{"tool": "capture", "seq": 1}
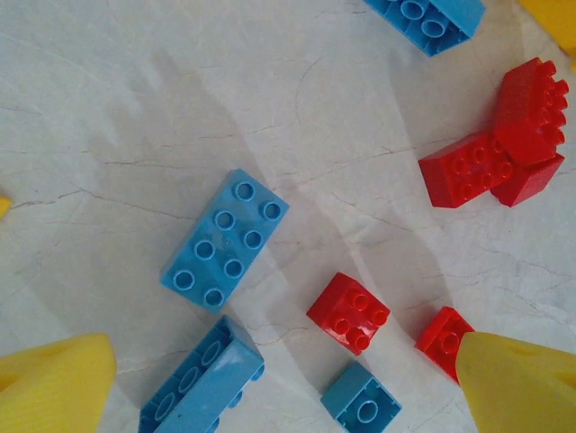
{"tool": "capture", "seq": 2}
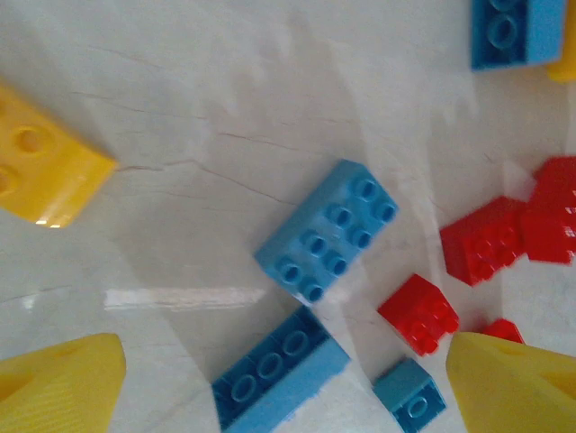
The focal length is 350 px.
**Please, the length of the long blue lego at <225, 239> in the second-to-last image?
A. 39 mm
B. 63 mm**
B. 63 mm

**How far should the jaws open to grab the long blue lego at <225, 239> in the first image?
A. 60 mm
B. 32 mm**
B. 32 mm

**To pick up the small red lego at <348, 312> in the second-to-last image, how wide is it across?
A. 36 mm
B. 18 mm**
A. 36 mm

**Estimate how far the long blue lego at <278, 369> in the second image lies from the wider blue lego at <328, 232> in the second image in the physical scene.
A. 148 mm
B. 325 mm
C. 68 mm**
C. 68 mm

